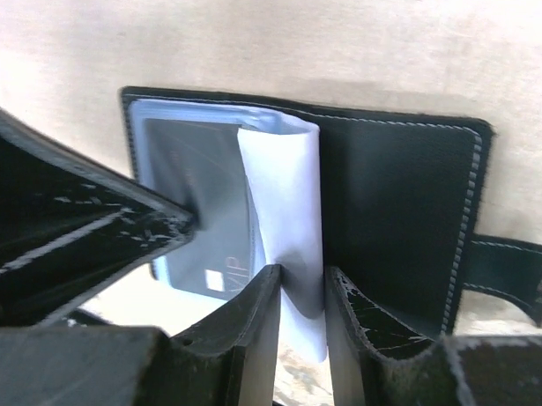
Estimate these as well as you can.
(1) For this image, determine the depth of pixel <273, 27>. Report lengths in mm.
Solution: 141 mm
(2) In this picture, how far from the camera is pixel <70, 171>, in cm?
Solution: 12.5 cm
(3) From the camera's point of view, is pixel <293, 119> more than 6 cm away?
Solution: yes
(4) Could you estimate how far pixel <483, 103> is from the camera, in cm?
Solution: 11.4 cm
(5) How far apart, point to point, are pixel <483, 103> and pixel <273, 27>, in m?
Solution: 0.078 m
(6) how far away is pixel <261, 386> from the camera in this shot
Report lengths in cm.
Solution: 8.0 cm
